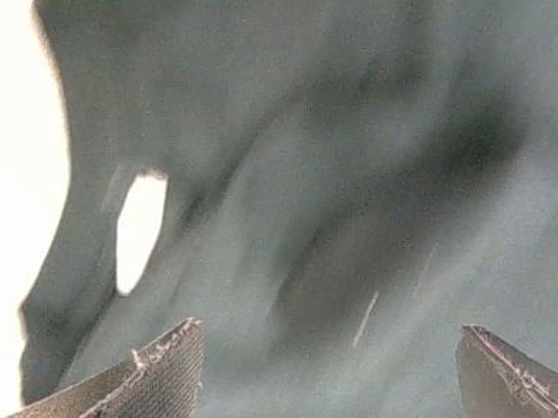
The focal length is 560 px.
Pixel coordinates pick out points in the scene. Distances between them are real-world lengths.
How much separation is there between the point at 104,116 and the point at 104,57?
2.0 centimetres

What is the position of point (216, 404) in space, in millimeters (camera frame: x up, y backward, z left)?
(-92, -259, 29)

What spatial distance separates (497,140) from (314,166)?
68 mm

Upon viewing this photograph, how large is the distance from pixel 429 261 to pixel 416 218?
0.82 inches

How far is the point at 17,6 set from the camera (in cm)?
18.9

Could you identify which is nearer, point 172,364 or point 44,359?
point 172,364

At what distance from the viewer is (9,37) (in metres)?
0.193

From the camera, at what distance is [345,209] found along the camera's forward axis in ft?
0.704

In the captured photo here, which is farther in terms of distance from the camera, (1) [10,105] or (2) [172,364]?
(1) [10,105]

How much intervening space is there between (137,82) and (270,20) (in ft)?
0.162

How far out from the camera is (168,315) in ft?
0.780

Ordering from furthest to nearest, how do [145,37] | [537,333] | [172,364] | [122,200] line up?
[537,333] → [122,200] → [145,37] → [172,364]

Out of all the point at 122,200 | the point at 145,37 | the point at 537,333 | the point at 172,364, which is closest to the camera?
the point at 172,364

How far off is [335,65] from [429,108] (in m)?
0.036

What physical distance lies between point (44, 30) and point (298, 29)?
80 millimetres

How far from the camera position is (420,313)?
23.5cm

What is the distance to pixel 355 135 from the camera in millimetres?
202

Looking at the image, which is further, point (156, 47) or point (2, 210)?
point (2, 210)

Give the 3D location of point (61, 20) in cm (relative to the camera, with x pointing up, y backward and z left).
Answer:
(5.9, -19.0, 6.7)

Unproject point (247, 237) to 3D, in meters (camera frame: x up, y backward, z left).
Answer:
(-0.011, -0.221, 0.012)

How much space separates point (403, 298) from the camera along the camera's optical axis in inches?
9.10

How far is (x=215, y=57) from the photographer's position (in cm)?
19.3

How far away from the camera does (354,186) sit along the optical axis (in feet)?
0.691
